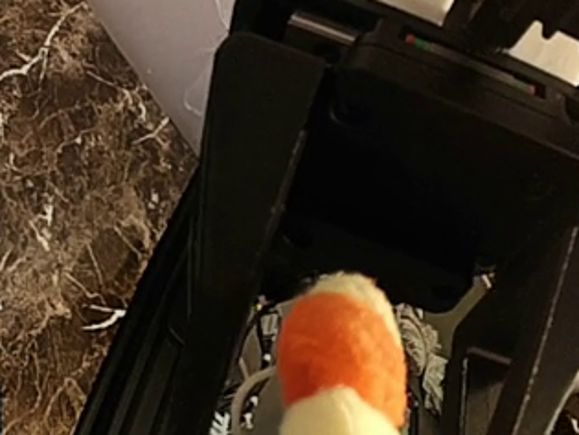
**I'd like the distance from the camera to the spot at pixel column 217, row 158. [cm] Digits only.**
10.7

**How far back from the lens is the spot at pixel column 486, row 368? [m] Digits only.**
0.136

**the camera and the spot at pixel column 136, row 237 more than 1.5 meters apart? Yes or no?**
no

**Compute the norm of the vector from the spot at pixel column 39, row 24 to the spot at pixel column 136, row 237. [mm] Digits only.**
233

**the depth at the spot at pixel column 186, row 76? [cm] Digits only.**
76.1

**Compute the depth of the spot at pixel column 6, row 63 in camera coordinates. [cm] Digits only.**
51.4

